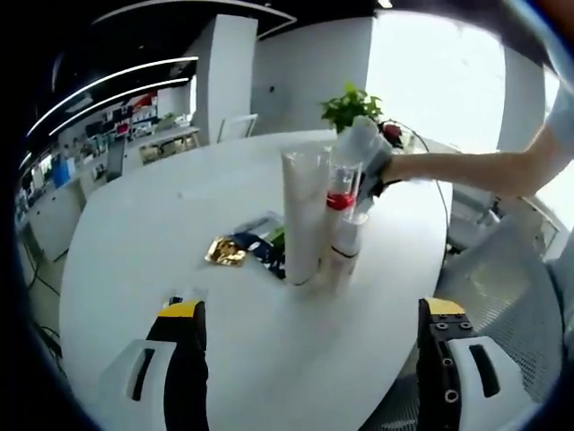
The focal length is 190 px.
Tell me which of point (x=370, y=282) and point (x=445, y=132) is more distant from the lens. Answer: Given point (x=370, y=282) and point (x=445, y=132), the farther one from the lens is point (x=445, y=132).
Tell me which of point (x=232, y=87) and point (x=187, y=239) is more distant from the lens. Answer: Given point (x=232, y=87) and point (x=187, y=239), the farther one from the lens is point (x=232, y=87).
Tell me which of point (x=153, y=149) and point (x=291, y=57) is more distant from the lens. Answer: Given point (x=153, y=149) and point (x=291, y=57), the farther one from the lens is point (x=153, y=149).
